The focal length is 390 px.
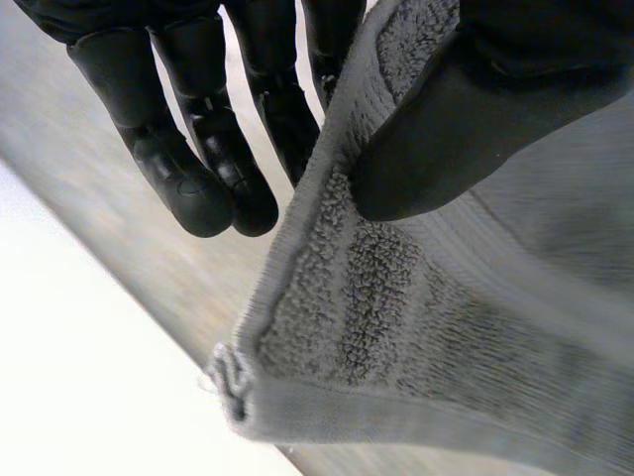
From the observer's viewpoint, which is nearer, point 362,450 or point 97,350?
point 362,450

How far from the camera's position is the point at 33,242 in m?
0.696

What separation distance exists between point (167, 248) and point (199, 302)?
0.362ft

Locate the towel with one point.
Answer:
(417, 327)

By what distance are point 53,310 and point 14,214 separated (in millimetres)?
211

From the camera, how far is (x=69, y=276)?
2.204 feet

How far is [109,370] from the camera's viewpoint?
623 mm

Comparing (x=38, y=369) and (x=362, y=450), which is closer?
(x=362, y=450)

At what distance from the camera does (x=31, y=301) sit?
0.665 m

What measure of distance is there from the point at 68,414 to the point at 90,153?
455 millimetres

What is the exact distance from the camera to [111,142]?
0.711 meters

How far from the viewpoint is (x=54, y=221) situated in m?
0.719

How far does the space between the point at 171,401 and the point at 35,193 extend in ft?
1.616

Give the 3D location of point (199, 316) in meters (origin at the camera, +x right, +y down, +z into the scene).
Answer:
(-0.188, 0.120, 0.617)

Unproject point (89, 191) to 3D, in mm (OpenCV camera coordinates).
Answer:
(-422, -91, 714)

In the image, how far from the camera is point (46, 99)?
2.543 ft

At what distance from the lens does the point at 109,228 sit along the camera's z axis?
0.690 m

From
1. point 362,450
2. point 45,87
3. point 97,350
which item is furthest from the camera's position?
point 45,87
